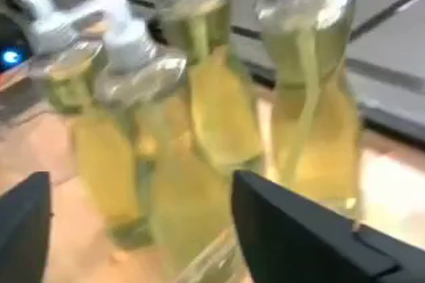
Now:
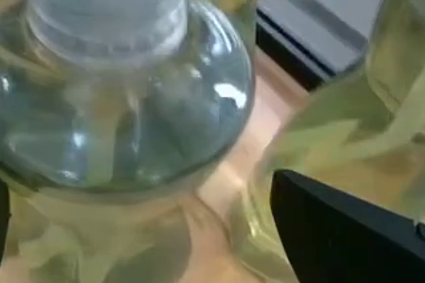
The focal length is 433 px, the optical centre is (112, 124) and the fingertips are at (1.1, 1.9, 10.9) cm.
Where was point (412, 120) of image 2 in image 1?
[313, 80]
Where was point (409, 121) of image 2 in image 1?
[313, 81]
